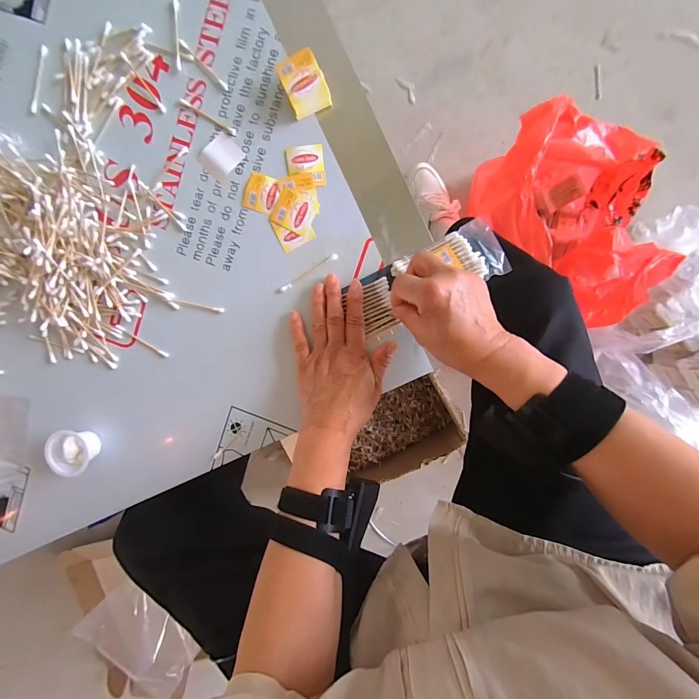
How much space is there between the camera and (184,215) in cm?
38.1

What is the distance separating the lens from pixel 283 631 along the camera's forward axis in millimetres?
248

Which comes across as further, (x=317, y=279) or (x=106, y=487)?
(x=106, y=487)

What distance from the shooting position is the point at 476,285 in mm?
296

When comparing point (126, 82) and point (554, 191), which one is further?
point (554, 191)

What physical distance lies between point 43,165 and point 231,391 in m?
0.33

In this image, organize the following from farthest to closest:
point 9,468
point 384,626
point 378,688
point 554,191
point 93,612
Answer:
1. point 93,612
2. point 554,191
3. point 9,468
4. point 384,626
5. point 378,688

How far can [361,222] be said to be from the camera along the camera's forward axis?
0.36m

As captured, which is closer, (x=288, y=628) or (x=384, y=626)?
(x=288, y=628)

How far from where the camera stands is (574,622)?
0.653ft

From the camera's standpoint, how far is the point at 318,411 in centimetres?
34.0

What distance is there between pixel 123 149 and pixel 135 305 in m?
0.18

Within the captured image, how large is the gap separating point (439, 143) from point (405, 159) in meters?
0.09

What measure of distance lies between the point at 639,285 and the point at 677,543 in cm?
45.8

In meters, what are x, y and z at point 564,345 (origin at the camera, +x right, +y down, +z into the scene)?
(0.223, -0.005, 0.346)

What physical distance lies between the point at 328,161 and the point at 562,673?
1.432 feet

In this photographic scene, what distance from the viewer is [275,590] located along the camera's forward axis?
0.884 ft

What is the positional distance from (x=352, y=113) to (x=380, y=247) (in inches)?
5.74

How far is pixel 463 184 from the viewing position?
77.7 cm

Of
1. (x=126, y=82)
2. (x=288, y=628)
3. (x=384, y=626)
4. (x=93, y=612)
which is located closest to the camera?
(x=288, y=628)

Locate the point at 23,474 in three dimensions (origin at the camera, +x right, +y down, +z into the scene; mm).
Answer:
(-412, 158, 421)

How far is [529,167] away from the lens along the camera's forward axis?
1.674 ft

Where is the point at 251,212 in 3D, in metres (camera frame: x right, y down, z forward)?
(-0.111, -0.154, 0.375)
